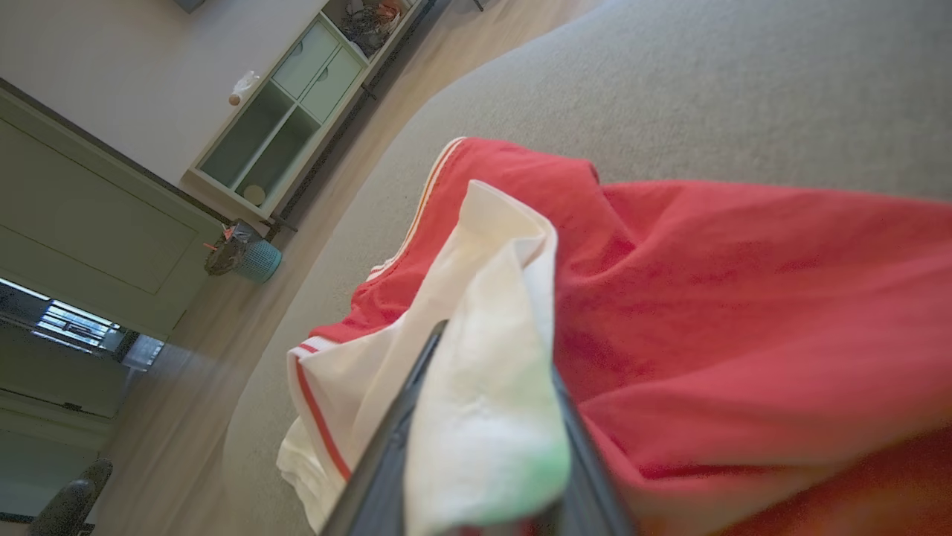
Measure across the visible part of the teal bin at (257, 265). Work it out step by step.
Real size ≈ 19.2 cm
Opposite edges: (249, 278), (271, 244)
Apparent size = √((271 − 249)² + (278 − 244)²) = 40 px
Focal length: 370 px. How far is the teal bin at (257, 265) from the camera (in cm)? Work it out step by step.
Depth = focal length × real size / apparent size = 370 × 19.2 / 40 = 177.6 cm
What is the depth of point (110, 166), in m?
1.70
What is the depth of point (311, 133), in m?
1.97
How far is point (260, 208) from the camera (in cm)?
183.4
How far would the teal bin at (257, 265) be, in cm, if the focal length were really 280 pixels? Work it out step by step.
Depth = focal length × real size / apparent size = 280 × 19.2 / 40 = 134.4 cm
